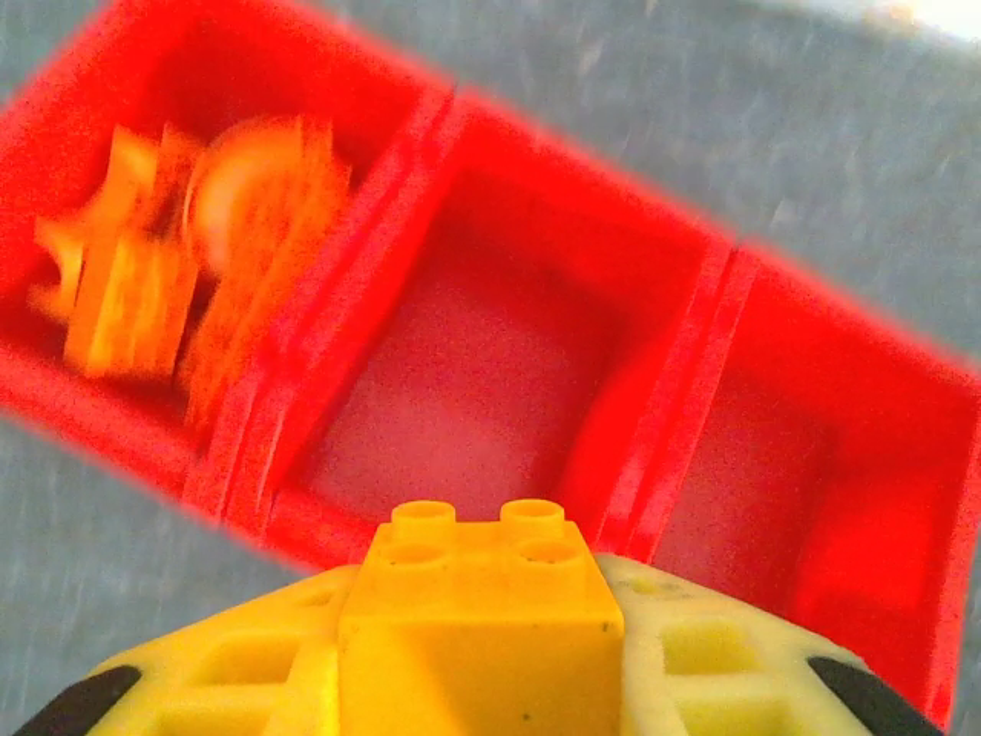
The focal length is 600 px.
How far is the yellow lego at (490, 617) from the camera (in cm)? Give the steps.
Real size: about 3.0 cm
Opposite edges: (342, 617), (621, 617)
Size in the image = 621 - 342 = 279 px
Distance from the camera = focal length * real size / size in the image = 600 * 3.0 / 279 = 6.5 cm
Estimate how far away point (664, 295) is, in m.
0.25
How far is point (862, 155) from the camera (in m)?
0.36
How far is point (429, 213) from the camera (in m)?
0.24
